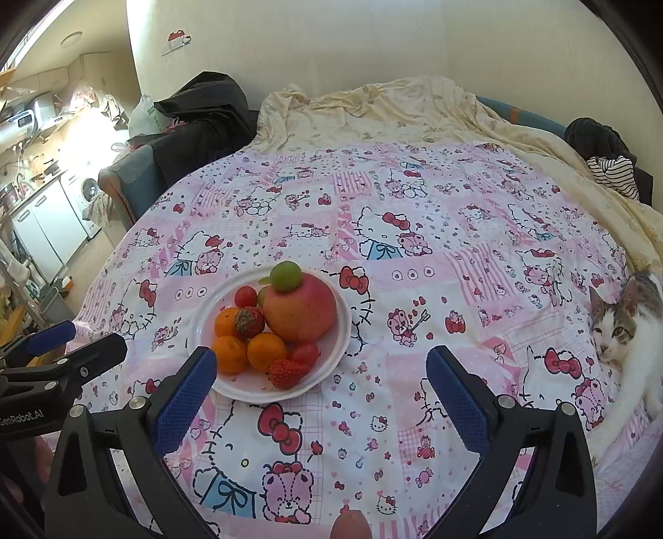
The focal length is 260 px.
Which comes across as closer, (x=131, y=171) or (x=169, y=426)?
(x=169, y=426)

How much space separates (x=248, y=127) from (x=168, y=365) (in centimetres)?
116.0

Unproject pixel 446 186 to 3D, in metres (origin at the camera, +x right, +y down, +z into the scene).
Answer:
(0.277, -0.197, 0.493)

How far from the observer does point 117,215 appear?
0.664m

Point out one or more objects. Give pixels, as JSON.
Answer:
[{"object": "grey-and-white cat", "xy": [622, 328]}]

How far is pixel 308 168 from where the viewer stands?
64.6cm

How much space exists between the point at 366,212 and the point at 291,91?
3.987 ft

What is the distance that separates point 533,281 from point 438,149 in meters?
0.629

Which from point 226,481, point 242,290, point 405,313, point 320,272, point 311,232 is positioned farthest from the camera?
point 311,232

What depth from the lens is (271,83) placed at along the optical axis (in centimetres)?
118.4

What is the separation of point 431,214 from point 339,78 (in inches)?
52.08

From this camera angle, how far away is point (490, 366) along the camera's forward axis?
20.8cm

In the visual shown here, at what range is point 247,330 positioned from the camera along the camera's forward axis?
0.856 feet

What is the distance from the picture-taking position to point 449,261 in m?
0.325

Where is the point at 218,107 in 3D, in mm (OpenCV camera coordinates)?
(-476, -776, 926)

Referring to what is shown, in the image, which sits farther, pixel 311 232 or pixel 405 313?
pixel 311 232

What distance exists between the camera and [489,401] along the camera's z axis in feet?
0.206

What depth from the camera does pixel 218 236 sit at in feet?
1.478
